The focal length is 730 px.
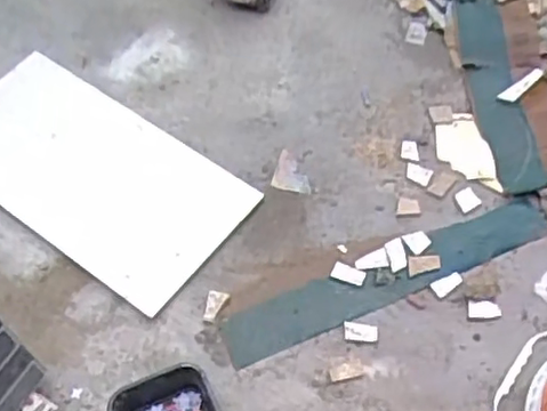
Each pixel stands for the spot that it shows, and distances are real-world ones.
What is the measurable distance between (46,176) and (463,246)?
758 millimetres

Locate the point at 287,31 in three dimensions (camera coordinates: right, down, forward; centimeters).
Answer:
(2.7, -33.9, 144.7)

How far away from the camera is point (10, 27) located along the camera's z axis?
4.875 feet

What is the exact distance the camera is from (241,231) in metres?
1.31

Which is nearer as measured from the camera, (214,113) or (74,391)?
(74,391)

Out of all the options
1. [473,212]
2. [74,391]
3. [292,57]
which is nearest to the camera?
[74,391]

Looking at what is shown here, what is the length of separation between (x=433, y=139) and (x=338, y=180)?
193mm

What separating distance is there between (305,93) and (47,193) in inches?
20.23

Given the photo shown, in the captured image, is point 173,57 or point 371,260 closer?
point 371,260

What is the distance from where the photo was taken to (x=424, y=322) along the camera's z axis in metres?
1.22

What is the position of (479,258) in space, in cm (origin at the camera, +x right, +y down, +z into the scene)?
(35.9, 9.3, 127.3)

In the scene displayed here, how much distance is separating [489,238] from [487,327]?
0.16 m

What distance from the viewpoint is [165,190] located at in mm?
1324

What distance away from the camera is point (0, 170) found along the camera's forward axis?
133.0 centimetres

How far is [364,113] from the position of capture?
4.563 ft

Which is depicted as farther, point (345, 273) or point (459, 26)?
point (459, 26)

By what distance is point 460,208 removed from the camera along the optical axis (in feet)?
4.30

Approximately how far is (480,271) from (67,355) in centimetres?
71.1

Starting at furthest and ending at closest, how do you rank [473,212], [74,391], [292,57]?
[292,57], [473,212], [74,391]

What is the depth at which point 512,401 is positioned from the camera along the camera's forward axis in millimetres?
1158

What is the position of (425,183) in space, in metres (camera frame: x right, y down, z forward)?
(0.276, -0.040, 1.330)

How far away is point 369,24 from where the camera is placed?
4.797 feet

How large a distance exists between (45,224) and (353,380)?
602 millimetres
